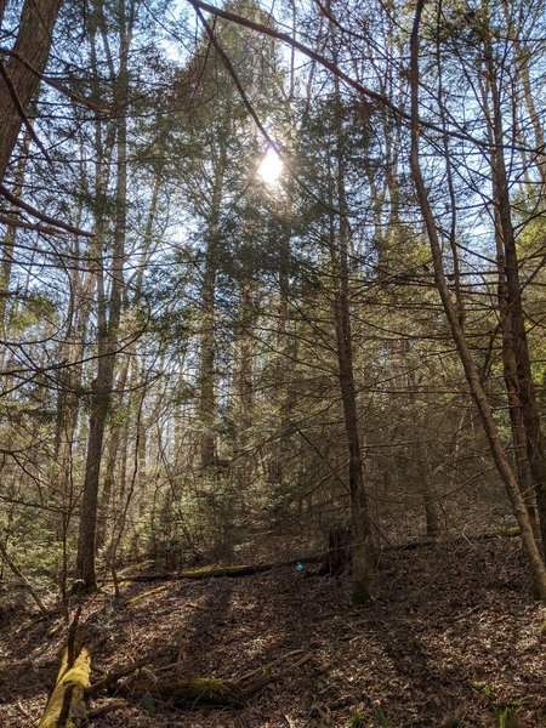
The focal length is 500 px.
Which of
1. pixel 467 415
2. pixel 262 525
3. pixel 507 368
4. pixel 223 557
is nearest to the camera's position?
pixel 507 368

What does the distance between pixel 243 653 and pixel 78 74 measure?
262 inches

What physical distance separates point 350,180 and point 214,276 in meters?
2.14

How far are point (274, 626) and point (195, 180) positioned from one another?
271 inches

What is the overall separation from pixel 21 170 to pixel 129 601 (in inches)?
272

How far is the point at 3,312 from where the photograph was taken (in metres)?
5.61

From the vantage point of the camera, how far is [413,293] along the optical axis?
5.66 meters

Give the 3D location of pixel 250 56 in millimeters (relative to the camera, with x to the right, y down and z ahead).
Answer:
(-212, -2901, 4730)

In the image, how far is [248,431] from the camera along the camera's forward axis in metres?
8.27

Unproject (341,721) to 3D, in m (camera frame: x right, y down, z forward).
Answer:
(0.57, 2.98, 4.18)

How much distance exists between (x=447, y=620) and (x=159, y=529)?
7180 mm

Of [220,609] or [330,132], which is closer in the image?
[330,132]

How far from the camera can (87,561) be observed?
32.1ft

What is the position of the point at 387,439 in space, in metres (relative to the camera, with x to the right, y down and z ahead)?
(1.62, 1.07, 7.07)

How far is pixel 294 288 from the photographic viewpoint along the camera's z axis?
21.2 feet

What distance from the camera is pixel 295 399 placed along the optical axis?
7.61 metres

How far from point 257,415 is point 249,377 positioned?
2.16 metres

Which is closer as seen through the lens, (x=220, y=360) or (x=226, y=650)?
(x=226, y=650)

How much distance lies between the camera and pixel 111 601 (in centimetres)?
877

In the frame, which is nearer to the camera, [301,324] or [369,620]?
[369,620]

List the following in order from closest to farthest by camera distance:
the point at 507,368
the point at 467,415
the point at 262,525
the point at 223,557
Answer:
1. the point at 507,368
2. the point at 467,415
3. the point at 262,525
4. the point at 223,557

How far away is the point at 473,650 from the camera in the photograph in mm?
4730

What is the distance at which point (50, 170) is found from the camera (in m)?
5.26
